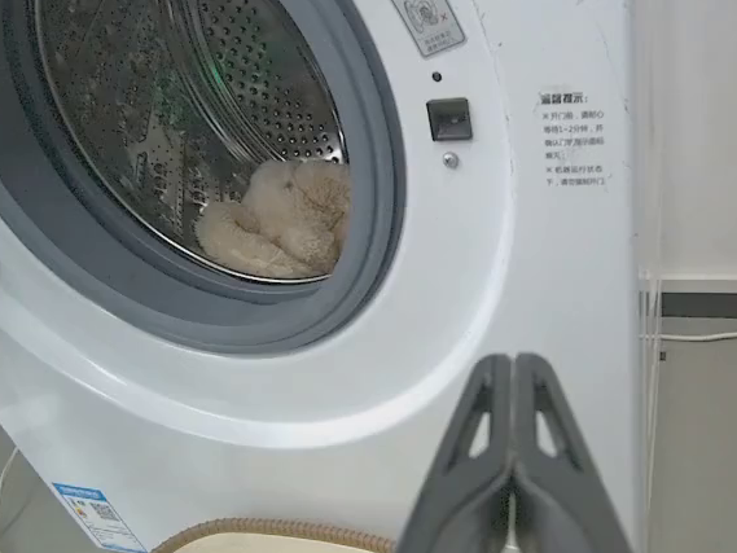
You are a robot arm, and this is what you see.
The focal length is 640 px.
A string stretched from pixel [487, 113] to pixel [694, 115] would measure 56.9 centimeters.
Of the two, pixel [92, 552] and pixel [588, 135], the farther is pixel [92, 552].
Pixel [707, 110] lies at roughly 75.5 centimeters from the camera.
